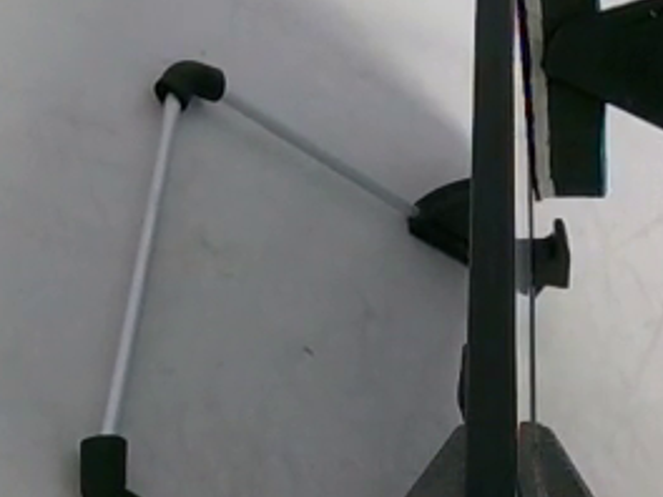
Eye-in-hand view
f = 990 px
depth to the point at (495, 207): 12.4 cm
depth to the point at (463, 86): 46.8 cm
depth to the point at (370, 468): 31.1 cm
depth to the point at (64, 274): 27.6 cm
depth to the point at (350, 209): 36.7 cm
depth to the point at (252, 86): 36.5 cm
